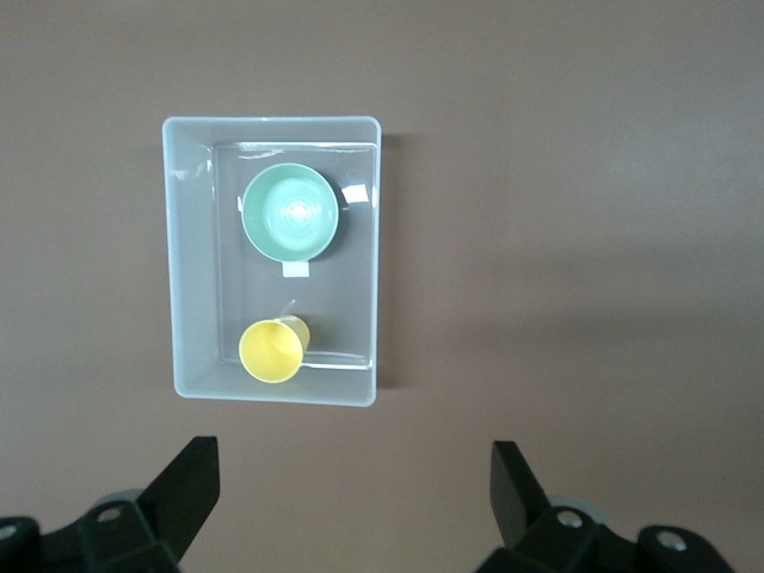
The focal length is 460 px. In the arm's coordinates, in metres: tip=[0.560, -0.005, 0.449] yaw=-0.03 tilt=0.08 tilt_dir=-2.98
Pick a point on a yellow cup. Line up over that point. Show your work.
Yellow cup: pixel (275, 345)
Spot straight below the gripper: (405, 303)
Offset right in the image ≈ -0.163 m
Offset up in the image ≈ -0.047 m
Image right, in the arm's axes = (cos(yaw), sin(yaw)) = (cos(-0.03), sin(-0.03)) = (1.000, -0.030)
Image up, in the arm's axes = (-sin(yaw), cos(yaw)) = (0.030, 1.000)
Move = offset right × image right + offset up × image up = -0.163 × (1.000, -0.030) + (-0.047) × (0.030, 1.000) = (-0.164, -0.042) m
Goal = tip + move = (0.560, -0.005) + (-0.164, -0.042) = (0.396, -0.047) m
Length of the move = √((-0.164)² + (-0.042)²) = 0.169 m
Already lined up (within 0.02 m)? 0.169 ≥ 0.02, so no
